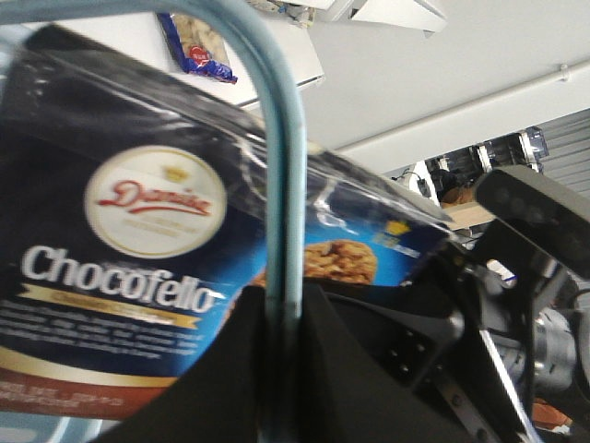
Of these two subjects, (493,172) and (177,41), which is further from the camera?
(177,41)

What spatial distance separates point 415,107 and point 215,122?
54.92 inches

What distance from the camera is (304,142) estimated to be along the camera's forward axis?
0.10m

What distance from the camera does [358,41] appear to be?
4.446 ft

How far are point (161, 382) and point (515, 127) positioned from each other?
1496 millimetres

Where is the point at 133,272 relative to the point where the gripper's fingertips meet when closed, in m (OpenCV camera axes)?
(-0.049, -0.007, 0.027)

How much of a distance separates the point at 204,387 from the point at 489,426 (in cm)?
16.3

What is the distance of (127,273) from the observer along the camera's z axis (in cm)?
14.7

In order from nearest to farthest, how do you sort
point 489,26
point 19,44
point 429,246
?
point 19,44 < point 429,246 < point 489,26

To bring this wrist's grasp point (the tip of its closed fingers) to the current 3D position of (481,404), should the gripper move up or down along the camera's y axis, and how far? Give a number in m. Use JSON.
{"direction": "down", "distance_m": 0.056}

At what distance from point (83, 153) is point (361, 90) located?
138.8 cm

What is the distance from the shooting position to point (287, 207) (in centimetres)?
10.2

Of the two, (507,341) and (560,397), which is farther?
(560,397)

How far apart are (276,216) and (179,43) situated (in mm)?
590

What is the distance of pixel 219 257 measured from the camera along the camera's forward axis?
16.3 cm

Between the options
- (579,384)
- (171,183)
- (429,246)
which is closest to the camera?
(171,183)

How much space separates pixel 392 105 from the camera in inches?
57.09

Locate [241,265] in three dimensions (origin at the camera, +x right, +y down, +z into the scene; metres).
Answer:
(-0.017, 0.024, 0.171)

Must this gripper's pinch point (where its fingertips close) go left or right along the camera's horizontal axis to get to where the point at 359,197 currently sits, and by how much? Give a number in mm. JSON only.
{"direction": "right", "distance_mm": 27}

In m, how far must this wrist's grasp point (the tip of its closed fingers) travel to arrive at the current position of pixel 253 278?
0.07

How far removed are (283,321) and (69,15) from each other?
9.6cm

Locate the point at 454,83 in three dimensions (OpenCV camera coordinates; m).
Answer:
(0.506, -0.354, 1.370)

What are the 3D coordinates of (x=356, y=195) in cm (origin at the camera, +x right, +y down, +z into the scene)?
(2.6, -0.2, 16.8)

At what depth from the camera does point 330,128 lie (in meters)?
1.54

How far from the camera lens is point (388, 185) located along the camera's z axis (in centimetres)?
18.6

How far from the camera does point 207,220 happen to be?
151 mm
